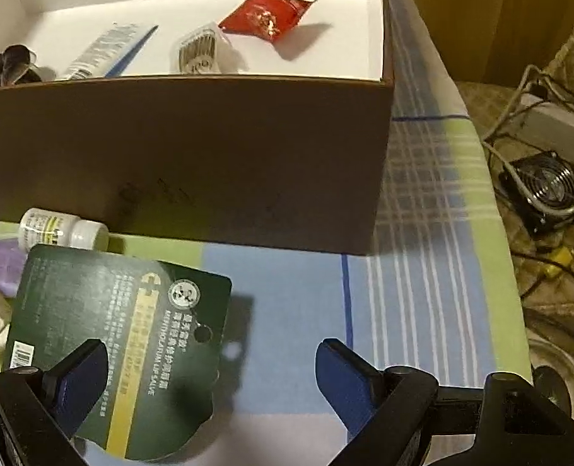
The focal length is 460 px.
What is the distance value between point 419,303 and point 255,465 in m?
0.11

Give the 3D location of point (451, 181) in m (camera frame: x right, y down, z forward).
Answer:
(0.095, -0.029, 0.259)

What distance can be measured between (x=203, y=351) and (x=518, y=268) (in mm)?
505

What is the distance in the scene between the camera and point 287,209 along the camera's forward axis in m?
0.21

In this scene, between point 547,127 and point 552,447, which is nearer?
point 552,447

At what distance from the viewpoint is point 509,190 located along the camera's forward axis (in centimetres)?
60.8

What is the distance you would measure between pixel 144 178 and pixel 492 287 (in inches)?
7.05

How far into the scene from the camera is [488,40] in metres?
0.75

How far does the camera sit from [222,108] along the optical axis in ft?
0.51

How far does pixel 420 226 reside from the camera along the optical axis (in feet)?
0.81

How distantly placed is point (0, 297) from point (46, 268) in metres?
0.04

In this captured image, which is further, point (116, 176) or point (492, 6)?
point (492, 6)

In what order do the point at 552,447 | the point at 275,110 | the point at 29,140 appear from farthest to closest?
the point at 29,140 > the point at 275,110 > the point at 552,447

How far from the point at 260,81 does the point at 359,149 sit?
45mm

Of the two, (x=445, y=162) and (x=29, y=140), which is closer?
(x=29, y=140)

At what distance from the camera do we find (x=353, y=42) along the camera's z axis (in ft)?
1.05

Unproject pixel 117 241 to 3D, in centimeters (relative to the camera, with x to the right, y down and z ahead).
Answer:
(-9.5, 0.5, 25.4)

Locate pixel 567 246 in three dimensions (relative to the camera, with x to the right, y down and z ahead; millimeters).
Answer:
(393, 18, 572)

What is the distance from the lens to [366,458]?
2.61 inches

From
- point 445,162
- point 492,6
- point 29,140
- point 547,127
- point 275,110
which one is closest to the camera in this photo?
point 275,110

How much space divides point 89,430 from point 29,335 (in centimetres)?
5.5

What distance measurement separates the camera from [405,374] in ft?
0.31

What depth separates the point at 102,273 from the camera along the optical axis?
0.21 m
